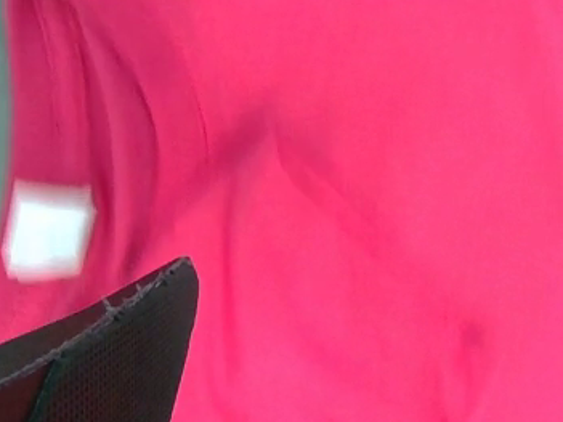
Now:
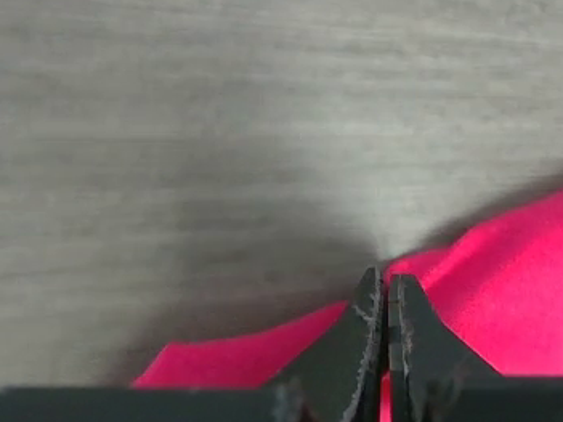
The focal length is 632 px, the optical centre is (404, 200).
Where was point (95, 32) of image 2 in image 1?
out of view
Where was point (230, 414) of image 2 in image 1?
on the gripper
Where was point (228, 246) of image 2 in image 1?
out of view
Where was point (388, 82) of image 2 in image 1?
out of view
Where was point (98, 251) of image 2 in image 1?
out of view
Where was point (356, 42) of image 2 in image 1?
out of view
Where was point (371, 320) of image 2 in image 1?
on the gripper
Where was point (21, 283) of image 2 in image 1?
out of view
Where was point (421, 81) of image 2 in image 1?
out of view
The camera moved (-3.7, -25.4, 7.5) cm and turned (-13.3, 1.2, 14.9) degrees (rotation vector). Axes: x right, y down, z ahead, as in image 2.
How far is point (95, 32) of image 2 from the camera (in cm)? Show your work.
Match in image 1: out of view, so can't triangulate
Depth ≈ 12.2 cm
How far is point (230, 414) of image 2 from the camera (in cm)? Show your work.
Match in image 1: it moves with the camera, so can't triangulate
Depth ≈ 3.3 cm
